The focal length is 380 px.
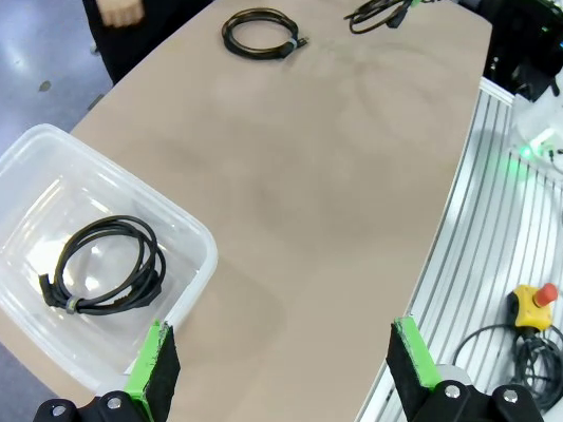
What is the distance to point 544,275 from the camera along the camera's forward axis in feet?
2.287

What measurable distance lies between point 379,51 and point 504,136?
0.419m

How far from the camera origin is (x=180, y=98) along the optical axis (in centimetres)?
62.3

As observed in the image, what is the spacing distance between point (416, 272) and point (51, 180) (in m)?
0.559

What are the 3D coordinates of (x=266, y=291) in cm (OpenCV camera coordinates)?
(-1.9, 10.4, 48.8)

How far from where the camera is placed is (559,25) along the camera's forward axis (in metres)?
1.524

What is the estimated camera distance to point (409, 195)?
573 mm

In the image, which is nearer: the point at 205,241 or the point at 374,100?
the point at 205,241

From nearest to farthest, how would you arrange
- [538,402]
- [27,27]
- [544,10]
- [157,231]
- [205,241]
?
[205,241]
[157,231]
[538,402]
[544,10]
[27,27]

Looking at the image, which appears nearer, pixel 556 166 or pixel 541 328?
pixel 541 328

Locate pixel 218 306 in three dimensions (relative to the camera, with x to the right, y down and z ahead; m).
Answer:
(-0.081, 0.121, 0.474)

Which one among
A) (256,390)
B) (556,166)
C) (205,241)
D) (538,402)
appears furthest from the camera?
(556,166)

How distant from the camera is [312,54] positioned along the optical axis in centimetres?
69.9

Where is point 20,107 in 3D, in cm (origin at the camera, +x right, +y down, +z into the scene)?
(-141.5, -58.6, 169.4)

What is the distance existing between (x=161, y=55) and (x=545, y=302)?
856 millimetres

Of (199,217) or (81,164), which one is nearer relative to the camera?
(81,164)

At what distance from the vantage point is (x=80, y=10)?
6.800 feet

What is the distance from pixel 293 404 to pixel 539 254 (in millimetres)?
652

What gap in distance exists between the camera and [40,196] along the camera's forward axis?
19.65 inches

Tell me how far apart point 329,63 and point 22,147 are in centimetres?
54.4

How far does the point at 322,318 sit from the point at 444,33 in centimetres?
73.0

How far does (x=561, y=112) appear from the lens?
0.724 m

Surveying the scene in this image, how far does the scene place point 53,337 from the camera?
34.8 centimetres
